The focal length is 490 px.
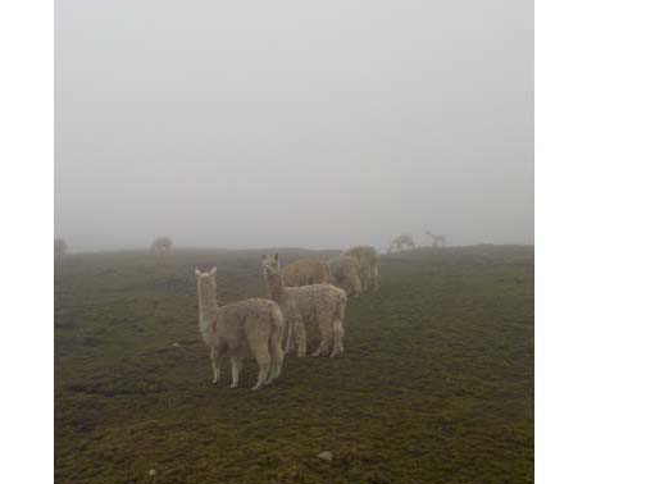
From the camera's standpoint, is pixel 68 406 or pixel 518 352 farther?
pixel 518 352

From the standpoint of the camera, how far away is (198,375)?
8.91 meters

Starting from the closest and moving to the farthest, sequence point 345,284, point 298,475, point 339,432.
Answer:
point 298,475
point 339,432
point 345,284

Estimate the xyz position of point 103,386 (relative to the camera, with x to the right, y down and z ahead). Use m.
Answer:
(-3.89, 2.56, 8.45)

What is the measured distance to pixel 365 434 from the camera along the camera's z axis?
21.1 ft

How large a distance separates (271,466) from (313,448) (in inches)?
23.9

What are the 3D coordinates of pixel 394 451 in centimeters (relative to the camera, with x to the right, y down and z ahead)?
(87, 257, 603)

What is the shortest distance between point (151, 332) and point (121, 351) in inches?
55.2

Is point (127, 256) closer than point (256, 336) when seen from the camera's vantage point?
No

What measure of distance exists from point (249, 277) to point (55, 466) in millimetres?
11127

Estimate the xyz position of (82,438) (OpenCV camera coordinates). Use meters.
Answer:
(-3.40, 2.79, 6.74)

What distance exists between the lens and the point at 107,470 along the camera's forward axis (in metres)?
5.89

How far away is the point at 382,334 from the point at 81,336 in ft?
23.0

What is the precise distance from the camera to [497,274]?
58.5 ft

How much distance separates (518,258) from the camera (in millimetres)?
22123

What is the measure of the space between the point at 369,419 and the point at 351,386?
1.33 meters

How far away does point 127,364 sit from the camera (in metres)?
9.44

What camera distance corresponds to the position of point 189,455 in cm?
606

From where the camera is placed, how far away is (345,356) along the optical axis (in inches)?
385

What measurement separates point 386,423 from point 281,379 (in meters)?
2.37

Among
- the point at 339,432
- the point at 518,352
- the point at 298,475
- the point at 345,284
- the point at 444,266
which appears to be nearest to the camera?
the point at 298,475

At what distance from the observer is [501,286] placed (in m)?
15.8

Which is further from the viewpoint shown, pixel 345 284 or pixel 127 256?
pixel 127 256
